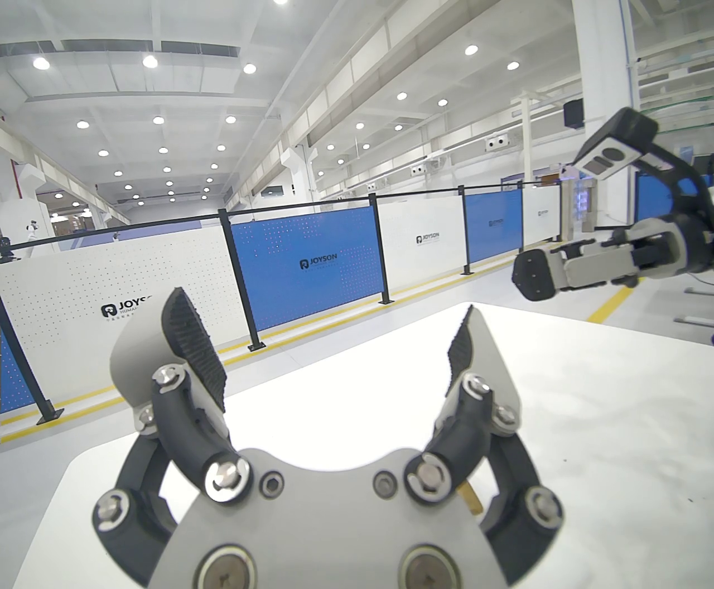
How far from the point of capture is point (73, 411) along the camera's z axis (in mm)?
1650

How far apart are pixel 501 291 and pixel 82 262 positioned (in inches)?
138.67

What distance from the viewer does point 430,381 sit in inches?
18.72

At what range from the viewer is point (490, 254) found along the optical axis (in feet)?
12.594

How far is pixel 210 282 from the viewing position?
205.9cm

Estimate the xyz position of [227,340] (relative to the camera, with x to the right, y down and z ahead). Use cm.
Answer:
(-91.2, 35.2, 219.3)

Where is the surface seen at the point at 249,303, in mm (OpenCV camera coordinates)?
(-742, 49, 2231)

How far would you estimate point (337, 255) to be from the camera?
2589 mm

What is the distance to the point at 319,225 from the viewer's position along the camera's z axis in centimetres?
245.9

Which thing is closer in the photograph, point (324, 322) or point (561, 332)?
point (561, 332)

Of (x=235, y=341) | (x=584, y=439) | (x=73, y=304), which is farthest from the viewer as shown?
(x=235, y=341)

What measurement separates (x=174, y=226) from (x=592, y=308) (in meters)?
3.323

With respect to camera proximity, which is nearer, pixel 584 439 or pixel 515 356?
pixel 584 439

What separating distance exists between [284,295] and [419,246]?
5.611ft

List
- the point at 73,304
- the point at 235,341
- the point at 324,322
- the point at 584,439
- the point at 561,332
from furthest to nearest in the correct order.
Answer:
1. the point at 324,322
2. the point at 235,341
3. the point at 73,304
4. the point at 561,332
5. the point at 584,439

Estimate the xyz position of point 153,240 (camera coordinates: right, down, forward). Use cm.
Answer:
(-129.2, -40.6, 183.3)

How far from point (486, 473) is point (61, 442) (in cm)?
216.3

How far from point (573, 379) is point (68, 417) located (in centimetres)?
253.0

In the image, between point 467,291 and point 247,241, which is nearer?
point 247,241

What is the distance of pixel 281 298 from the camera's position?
7.771 ft

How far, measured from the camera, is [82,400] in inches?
69.16

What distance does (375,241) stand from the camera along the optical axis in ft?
9.156

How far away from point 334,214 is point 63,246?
2009 millimetres
